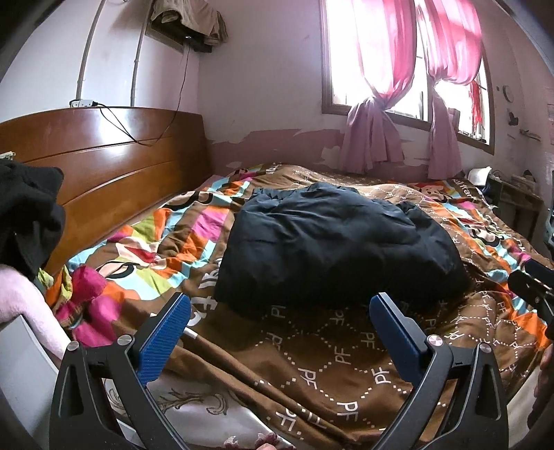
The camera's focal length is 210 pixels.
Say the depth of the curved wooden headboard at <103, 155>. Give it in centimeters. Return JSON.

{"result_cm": 51.4}

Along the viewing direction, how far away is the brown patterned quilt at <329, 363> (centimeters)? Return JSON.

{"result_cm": 25.1}

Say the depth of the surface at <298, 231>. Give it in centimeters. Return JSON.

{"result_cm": 34.8}

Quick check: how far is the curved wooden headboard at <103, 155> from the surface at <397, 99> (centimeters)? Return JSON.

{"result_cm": 170.6}

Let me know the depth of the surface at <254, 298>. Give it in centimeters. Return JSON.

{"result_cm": 30.0}

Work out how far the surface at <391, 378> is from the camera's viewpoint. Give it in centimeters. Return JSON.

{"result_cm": 20.7}

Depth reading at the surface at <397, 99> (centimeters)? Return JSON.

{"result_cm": 110.5}

